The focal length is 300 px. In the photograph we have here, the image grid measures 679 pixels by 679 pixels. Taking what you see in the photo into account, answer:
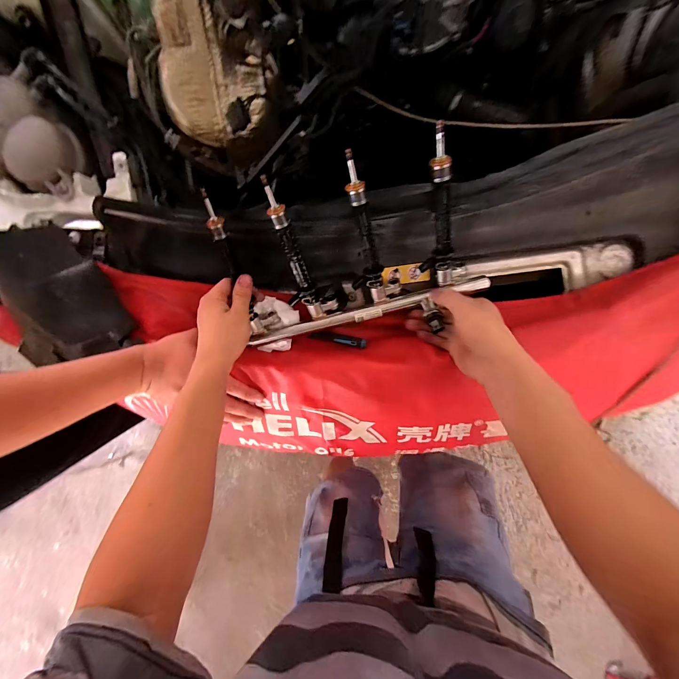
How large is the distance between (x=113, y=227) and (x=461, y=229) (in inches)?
18.62

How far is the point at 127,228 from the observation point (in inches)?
16.51

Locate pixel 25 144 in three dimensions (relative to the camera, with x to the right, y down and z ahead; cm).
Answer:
(-46.4, -28.8, 44.9)

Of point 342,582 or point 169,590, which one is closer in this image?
point 169,590

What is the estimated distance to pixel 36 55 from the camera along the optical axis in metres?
0.434

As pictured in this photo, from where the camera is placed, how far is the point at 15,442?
1.057 ft

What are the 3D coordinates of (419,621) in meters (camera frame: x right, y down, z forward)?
(0.071, 0.250, 0.269)

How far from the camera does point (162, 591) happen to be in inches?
10.05

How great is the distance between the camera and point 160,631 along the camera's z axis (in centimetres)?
24.7

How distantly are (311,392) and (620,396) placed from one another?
0.437 metres

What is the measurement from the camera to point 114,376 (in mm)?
392

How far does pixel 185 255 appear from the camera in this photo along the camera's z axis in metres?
0.470

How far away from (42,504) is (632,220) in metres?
2.182

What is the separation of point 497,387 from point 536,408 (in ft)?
0.121

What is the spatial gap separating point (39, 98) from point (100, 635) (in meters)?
0.666

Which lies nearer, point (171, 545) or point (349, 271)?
point (171, 545)

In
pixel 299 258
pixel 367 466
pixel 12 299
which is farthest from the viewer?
pixel 367 466

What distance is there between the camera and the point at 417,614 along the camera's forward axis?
11.04 inches

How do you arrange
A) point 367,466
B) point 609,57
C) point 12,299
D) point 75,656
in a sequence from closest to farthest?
point 75,656 < point 12,299 < point 609,57 < point 367,466

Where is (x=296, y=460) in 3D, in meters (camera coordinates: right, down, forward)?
(-0.189, 0.526, 1.320)

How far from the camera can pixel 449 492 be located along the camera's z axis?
0.647m

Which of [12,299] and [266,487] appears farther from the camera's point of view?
[266,487]

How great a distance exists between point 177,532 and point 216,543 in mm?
1431
